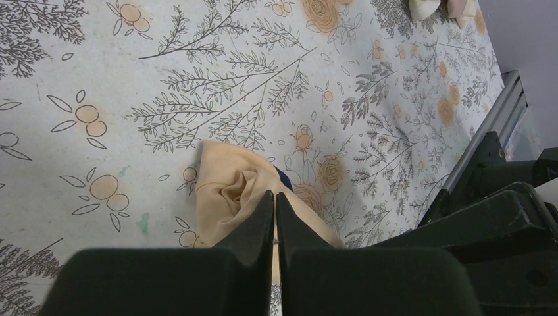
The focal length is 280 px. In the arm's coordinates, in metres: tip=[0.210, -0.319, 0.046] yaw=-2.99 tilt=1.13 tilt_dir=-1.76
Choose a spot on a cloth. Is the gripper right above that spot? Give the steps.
Cloth: at (239, 174)
Where the gripper would land: (240, 197)
Error right in the picture: about -0.011 m
Error up in the picture: about 0.012 m
Picture right, in the arm's axes = (cos(yaw), sin(yaw)) = (cos(-2.99), sin(-2.99)) = (-0.989, -0.151)
Picture up, in the arm's axes = (-sin(yaw), cos(yaw)) = (0.151, -0.989)
Move = error right * picture right + error up * picture up = -0.011 * (-0.989, -0.151) + 0.012 * (0.151, -0.989) = (0.013, -0.010) m
Goal = tip + move = (0.210, -0.319) + (0.013, -0.010) = (0.223, -0.329) m
Length of the move = sqrt(0.013^2 + (-0.010)^2) = 0.016 m
Lined up (within 0.02 m)? 0.016 < 0.02, so yes
